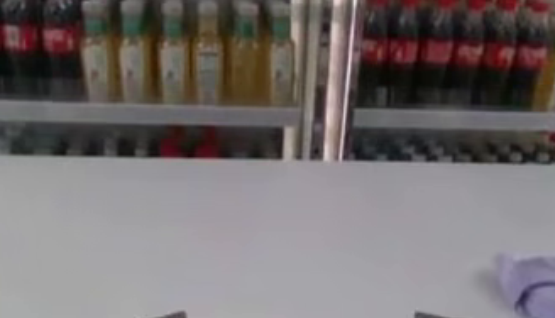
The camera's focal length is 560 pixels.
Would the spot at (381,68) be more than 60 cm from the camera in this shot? Yes
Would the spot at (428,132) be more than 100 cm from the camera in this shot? Yes
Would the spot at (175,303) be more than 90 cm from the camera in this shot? No
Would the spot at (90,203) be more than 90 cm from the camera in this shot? No
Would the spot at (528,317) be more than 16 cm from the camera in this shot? Yes
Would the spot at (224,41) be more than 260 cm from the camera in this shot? No
